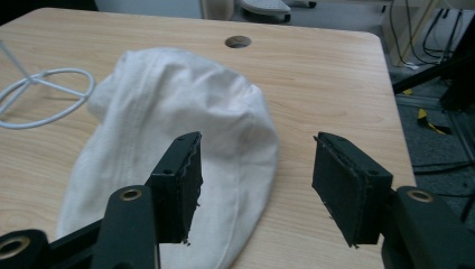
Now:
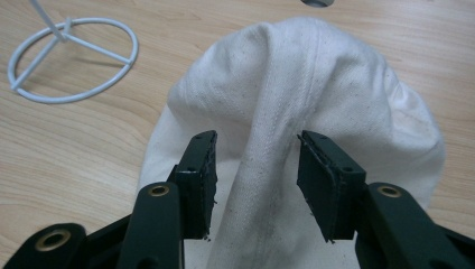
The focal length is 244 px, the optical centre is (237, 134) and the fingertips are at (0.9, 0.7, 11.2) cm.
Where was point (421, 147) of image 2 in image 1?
[232, 115]
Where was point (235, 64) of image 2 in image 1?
[116, 76]
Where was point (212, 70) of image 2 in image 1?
[108, 82]
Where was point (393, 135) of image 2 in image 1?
[210, 108]
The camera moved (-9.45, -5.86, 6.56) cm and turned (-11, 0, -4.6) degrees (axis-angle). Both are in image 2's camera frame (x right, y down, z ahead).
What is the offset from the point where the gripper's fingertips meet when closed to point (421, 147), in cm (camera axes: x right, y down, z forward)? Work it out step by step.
Match in image 1: (232, 115)
Lens distortion: small
With the camera's turn undone = (232, 115) rotated by (11, 0, 4.6) degrees = (235, 66)
Parallax in x = 235 - 421 = -186 px
Pixels from centre = 235 - 237 = -2 px
Depth = (focal length * move right - pixels from centre * move ahead) / parallax = (244 * (-9.45) - (-2) * 6.56) / (-186) = (-2305.8 - (-13.12)) / (-186) = -2292.68 / (-186) = 12.3 cm
Right of the camera ~ 9.4 cm
Down from the camera ~ 0.7 cm
Offset = (right, down, depth) - fingertips = (9.4, 0.7, 12.3) - (0.9, 0.7, 11.2) = (8.5, 0.0, 1.1) cm
Between the fingers? no
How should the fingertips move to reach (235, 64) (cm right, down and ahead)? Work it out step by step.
Match in image 1: (116, 76)
Lens distortion: small
With the camera's turn undone = (116, 76) rotated by (11, 0, 4.6) degrees = (115, 13)
Parallax in x = 115 - 235 = -120 px
Pixels from centre = 115 - 237 = -122 px
Depth = (focal length * move right - pixels from centre * move ahead) / parallax = (244 * (-9.45) - (-122) * 6.56) / (-120) = (-2305.8 - (-800.32)) / (-120) = -1505.48 / (-120) = 12.5 cm
Right of the camera = (x - centre x) * depth / focal length = (235 - 237) * 12.5 / 244 = -0.1 cm
Down from the camera = (y - centre y) * depth / focal length = (64 - 134) * 12.5 / 244 = -3.6 cm
Offset = (right, down, depth) - fingertips = (-0.1, -3.6, 12.5) - (0.9, 0.7, 11.2) = (-1.0, -4.3, 1.3) cm
Between the fingers? no
